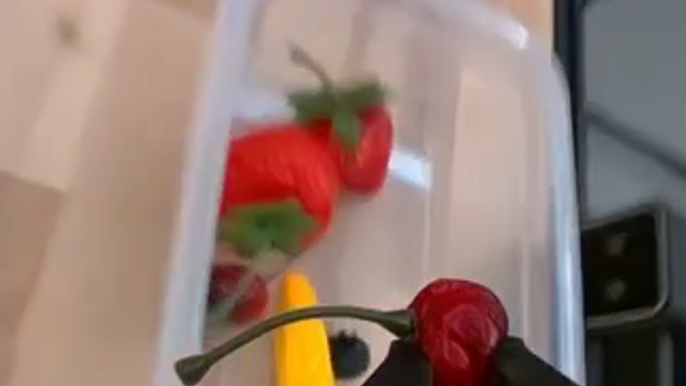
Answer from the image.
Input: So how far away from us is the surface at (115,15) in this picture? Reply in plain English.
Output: I'd estimate 22.4cm.
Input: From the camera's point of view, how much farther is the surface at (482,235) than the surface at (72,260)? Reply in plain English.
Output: Roughly 7.7cm farther from the camera.
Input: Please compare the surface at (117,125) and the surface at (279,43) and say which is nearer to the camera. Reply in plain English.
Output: Closer: the surface at (117,125)
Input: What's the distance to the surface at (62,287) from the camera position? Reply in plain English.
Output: 18.7cm, roughly.
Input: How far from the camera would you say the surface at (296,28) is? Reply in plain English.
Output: It's 25.9cm away.
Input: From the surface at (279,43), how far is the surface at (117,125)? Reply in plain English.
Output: That's roughly 7.0cm.
